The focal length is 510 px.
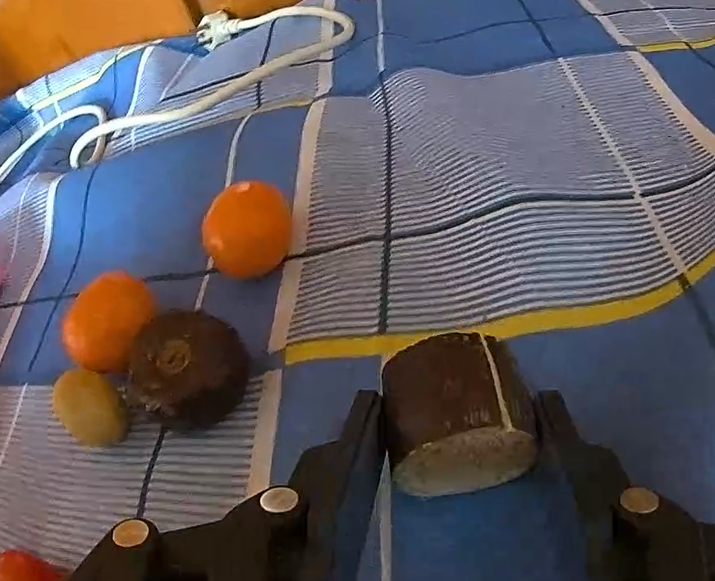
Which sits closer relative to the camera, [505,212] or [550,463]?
[550,463]

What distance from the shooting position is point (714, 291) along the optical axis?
4.76 inches

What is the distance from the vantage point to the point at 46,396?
0.623 feet

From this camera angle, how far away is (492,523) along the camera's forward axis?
0.110 m

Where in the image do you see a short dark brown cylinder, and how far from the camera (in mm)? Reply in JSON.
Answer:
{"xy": [459, 410], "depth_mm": 102}

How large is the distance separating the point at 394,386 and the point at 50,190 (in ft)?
0.900

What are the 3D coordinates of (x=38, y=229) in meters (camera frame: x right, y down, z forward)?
(-0.205, -0.035, 0.272)

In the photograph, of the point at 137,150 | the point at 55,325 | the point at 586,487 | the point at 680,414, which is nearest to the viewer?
the point at 586,487

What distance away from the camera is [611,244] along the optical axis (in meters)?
0.150

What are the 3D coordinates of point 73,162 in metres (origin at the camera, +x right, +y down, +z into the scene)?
(-0.187, -0.078, 0.282)

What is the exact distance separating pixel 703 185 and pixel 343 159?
0.150 meters

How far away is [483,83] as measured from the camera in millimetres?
228

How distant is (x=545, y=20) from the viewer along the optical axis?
0.837 feet

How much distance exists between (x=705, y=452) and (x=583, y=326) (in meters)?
0.052

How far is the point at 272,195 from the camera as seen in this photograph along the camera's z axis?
0.606 feet

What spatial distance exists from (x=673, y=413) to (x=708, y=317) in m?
0.033

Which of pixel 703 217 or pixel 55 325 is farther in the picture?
pixel 55 325

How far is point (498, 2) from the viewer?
279mm
